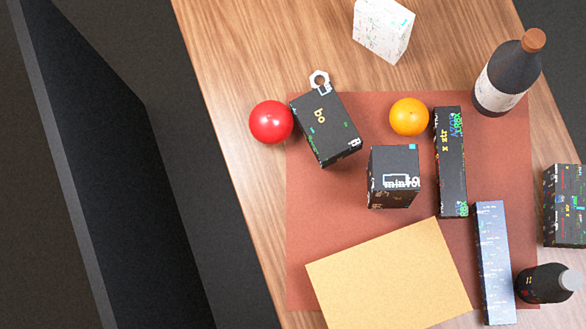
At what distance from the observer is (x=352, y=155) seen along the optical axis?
1397 mm

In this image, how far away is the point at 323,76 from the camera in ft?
4.64

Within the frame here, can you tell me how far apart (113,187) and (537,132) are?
2.502ft

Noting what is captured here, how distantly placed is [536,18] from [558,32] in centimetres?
7.2

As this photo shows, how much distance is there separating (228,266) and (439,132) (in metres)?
1.00

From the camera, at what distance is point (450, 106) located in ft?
4.48

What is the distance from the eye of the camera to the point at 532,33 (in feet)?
3.64

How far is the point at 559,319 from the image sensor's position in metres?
1.33

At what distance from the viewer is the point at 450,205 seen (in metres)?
1.34

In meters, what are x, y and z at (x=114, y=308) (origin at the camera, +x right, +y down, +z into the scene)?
(-0.266, 0.215, 1.226)

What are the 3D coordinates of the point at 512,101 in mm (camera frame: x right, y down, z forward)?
(347, -100, 1290)

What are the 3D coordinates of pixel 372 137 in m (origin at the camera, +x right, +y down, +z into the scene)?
(0.137, -0.047, 1.401)

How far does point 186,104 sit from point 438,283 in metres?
1.19

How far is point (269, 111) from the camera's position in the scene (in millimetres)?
1347

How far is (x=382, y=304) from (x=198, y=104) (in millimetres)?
1153

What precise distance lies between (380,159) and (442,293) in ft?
0.83

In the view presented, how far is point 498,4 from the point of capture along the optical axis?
143.5cm

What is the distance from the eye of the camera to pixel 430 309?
1.28m
